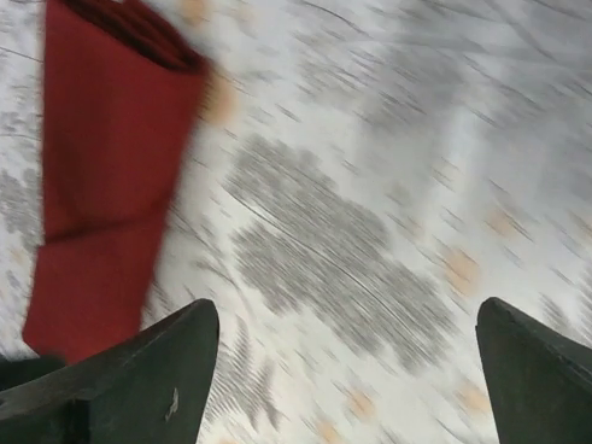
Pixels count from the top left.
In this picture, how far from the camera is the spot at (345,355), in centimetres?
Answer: 24.8 centimetres
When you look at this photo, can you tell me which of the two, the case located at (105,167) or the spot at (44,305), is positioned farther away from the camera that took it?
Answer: The spot at (44,305)
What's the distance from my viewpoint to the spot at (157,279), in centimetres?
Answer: 32.8 centimetres
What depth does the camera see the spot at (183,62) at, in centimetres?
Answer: 24.7 centimetres
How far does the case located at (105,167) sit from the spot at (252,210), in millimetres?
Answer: 87 millimetres
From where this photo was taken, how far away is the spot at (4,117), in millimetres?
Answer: 381 millimetres
